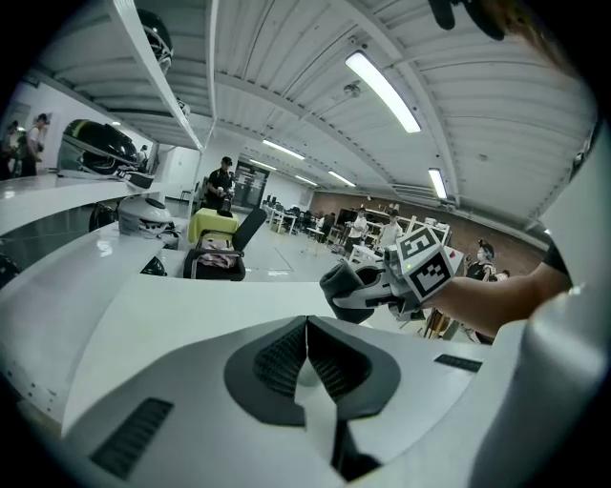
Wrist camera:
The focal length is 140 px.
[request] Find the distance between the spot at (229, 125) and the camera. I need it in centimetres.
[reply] 302.5 cm.
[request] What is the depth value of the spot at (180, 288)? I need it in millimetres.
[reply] The camera is 362 mm from the spot at (180, 288).
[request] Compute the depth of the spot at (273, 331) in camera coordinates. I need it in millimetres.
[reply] Roughly 78 mm.
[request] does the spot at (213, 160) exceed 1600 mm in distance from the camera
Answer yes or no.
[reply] Yes
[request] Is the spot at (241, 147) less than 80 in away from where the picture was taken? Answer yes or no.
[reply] No
